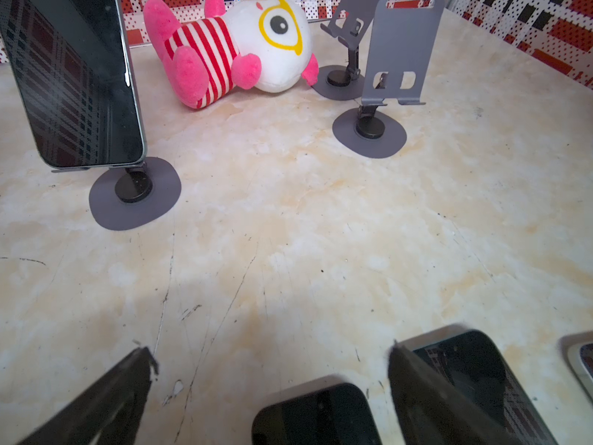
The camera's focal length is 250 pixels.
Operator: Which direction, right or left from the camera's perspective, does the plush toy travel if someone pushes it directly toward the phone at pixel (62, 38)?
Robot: left
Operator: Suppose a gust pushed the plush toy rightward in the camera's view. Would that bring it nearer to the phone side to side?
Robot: no
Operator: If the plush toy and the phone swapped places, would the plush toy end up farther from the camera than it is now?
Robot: no
